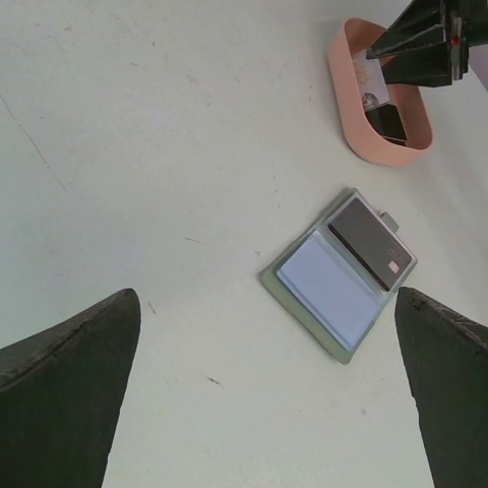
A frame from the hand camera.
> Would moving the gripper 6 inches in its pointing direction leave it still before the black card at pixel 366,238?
yes
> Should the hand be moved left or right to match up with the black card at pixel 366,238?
right
